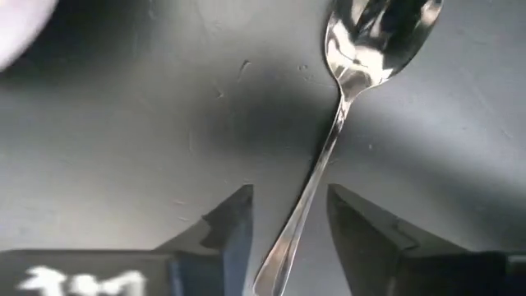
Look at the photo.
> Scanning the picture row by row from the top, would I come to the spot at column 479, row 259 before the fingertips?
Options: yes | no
no
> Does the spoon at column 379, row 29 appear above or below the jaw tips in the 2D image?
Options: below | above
above
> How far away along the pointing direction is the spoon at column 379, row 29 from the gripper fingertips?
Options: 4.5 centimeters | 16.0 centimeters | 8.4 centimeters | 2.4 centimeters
4.5 centimeters
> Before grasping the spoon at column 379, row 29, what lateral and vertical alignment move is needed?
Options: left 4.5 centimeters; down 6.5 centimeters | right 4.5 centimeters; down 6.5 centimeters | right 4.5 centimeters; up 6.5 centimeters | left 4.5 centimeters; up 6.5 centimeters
right 4.5 centimeters; up 6.5 centimeters
